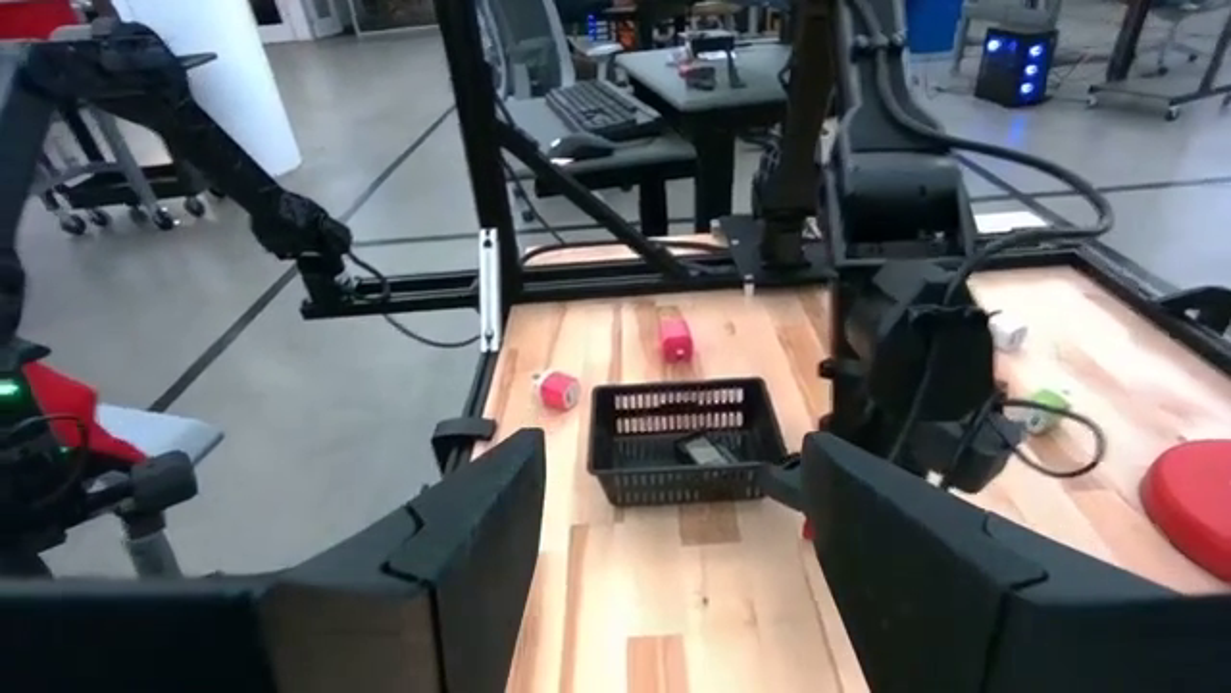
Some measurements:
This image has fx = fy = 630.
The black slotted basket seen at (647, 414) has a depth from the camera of 22.6 inches.
